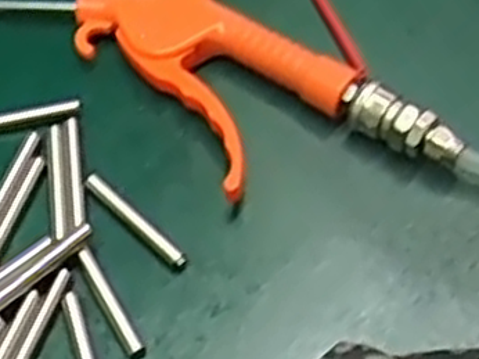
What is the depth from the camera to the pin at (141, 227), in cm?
40.5
